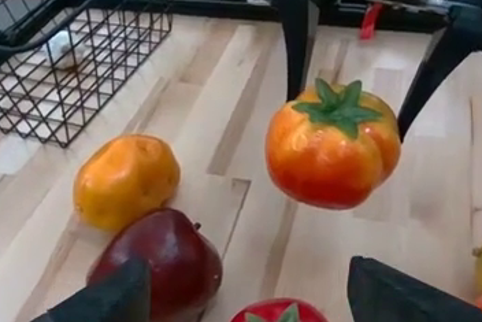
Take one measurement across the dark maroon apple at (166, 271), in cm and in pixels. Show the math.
Physical span ≈ 7.1 cm
Edge pixels: (116, 235), (208, 301)
Span in the image = √((208 − 116)² + (301 − 235)²) = 113 px
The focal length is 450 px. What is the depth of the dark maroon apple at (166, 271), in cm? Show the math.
Distance from the camera = focal length × physical span / span in the image = 450 × 7.1 / 113 = 28.3 cm
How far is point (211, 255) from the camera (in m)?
0.28
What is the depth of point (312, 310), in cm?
24.1
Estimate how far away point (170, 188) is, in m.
0.36
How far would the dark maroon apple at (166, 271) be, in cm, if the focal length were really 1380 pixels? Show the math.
Distance from the camera = focal length × physical span / span in the image = 1380 × 7.1 / 113 = 86.7 cm
